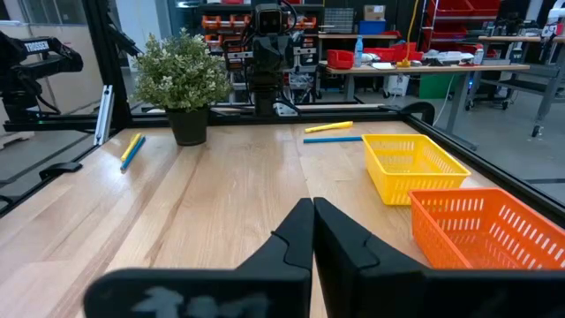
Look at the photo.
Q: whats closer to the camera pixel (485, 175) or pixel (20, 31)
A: Pixel (485, 175)
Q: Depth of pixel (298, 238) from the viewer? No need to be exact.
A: 7 centimetres
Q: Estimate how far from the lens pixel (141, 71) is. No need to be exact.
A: 52 centimetres
